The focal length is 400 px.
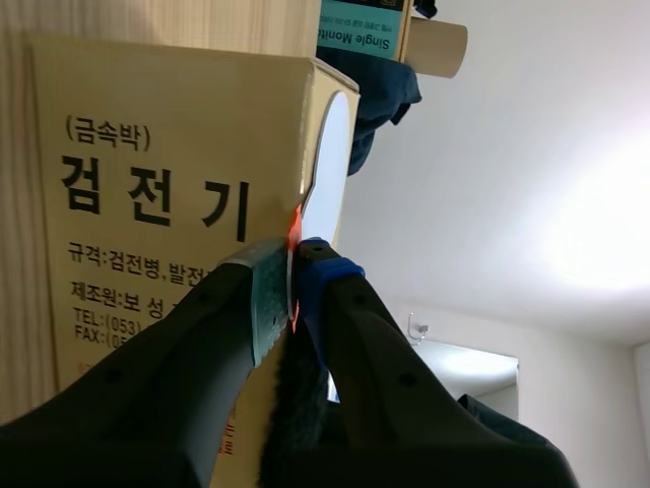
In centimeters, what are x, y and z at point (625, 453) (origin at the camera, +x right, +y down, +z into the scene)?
(155.2, 112.1, 207.0)

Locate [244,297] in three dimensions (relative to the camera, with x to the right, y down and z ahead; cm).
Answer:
(-2.0, 1.3, 9.2)

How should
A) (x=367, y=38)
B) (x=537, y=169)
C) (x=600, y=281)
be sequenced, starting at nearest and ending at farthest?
1. (x=367, y=38)
2. (x=537, y=169)
3. (x=600, y=281)

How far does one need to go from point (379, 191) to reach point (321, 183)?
5.067 feet

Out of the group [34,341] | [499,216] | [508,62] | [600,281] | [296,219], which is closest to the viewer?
[296,219]

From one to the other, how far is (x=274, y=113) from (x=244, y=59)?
0.72 inches

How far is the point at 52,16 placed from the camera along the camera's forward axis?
145mm

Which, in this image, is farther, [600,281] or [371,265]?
[371,265]

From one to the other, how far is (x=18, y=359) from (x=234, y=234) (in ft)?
0.350

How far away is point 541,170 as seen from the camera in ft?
4.347

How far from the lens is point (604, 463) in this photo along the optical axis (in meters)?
2.064

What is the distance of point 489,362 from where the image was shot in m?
2.417

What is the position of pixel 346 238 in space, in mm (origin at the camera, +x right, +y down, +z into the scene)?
(80, -17, 2066)

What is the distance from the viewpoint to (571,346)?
2319 mm

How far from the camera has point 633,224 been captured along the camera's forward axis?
1423 millimetres

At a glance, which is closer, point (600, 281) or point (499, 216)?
point (499, 216)

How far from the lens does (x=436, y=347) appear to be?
245.8cm

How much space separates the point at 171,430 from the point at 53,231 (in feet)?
0.402

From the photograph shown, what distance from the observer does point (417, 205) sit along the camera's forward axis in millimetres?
1676

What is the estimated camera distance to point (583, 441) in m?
2.116

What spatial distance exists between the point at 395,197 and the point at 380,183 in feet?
0.337

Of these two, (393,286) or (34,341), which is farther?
(393,286)

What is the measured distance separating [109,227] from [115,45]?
2.43 inches
